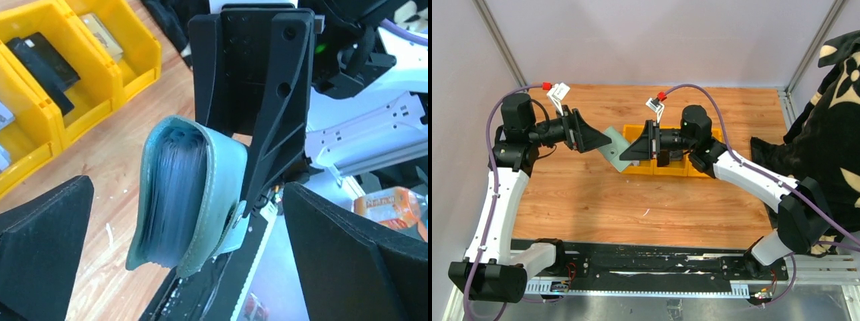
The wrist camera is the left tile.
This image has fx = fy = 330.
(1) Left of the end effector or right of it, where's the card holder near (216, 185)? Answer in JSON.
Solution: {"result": "right"}
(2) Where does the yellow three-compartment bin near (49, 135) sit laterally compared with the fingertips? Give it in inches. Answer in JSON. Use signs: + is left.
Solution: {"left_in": 6.9}
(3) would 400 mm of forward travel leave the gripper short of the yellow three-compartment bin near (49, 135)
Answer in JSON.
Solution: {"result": false}
